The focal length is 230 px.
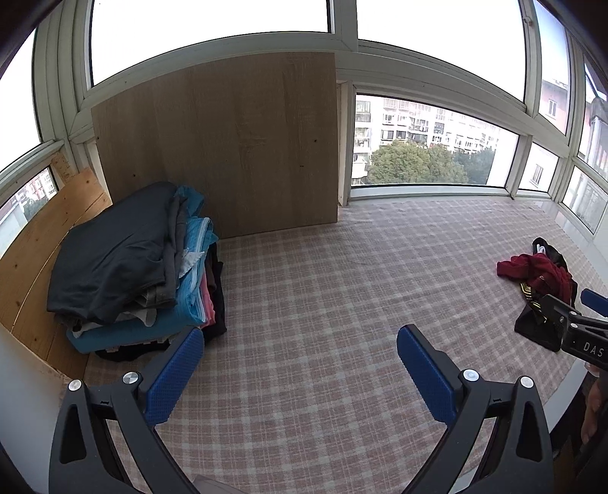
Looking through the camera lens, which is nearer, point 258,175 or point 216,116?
point 216,116

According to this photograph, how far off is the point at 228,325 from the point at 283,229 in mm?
282

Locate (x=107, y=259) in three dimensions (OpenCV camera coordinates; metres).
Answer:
(-0.255, 0.006, 0.228)

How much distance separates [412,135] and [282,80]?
0.443 m

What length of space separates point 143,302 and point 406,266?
0.482 m

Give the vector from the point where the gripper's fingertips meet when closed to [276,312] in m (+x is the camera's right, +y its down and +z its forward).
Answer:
(-0.043, 0.067, 0.268)

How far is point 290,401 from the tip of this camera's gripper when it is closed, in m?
0.230

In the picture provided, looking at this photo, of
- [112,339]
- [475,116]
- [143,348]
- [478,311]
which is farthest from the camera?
[475,116]

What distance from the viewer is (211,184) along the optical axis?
47.4cm

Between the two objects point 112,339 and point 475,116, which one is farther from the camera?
point 475,116

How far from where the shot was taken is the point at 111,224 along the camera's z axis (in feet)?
0.947

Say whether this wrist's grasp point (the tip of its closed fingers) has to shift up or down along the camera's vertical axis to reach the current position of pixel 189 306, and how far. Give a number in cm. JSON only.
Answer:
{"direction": "down", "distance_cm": 3.2}

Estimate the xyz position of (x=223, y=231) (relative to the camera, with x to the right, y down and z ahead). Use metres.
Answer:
(-0.192, -0.056, 0.546)

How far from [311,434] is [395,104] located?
767 millimetres

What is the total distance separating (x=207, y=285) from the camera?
1.201 feet

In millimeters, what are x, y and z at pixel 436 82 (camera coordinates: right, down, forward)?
(365, -466, 418)

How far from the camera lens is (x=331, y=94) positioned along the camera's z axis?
1.329 feet

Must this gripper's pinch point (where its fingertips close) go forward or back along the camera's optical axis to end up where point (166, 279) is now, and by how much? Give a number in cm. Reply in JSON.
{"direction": "forward", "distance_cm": 12.1}

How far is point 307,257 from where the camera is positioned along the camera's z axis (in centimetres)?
49.9

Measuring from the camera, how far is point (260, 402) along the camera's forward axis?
28.0 centimetres

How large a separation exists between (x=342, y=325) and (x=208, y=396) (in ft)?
0.807

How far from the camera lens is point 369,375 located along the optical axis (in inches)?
12.06

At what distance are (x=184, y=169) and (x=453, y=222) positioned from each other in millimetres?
734

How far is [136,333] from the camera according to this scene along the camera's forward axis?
0.831 feet

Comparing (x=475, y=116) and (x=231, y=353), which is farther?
(x=475, y=116)

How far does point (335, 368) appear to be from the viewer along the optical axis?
0.319 meters

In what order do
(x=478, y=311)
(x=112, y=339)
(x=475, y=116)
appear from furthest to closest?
(x=475, y=116) → (x=478, y=311) → (x=112, y=339)
